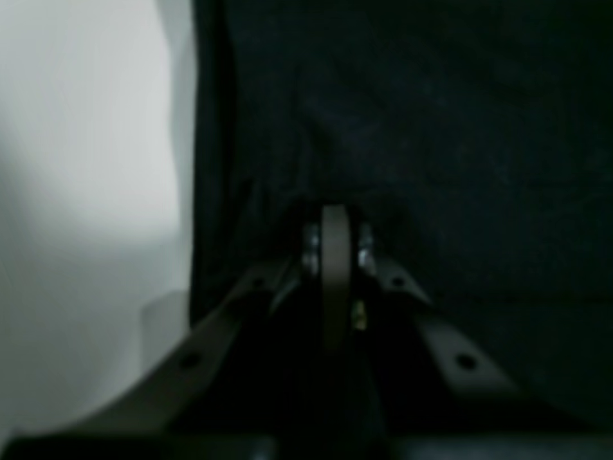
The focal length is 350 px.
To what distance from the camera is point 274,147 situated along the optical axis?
0.126 meters

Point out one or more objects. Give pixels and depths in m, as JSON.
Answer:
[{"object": "cloth", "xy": [490, 158], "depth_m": 0.123}]

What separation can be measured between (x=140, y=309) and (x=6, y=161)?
0.226 ft

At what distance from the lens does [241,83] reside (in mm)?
123

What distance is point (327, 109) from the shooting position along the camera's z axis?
0.127 meters

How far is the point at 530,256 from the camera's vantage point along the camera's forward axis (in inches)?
4.83

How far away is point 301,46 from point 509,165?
87mm

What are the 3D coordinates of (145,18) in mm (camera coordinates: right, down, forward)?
(-51, -68, 115)

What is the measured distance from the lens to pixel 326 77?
0.128m

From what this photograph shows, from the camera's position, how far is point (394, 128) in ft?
0.417

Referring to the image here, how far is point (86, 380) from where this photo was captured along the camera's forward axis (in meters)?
0.134

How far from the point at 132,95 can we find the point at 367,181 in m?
0.084

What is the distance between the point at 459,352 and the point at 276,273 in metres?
0.049

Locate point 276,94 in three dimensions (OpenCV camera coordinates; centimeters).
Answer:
(-1.0, -4.8, 12.5)

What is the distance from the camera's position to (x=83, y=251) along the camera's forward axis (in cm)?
12.7
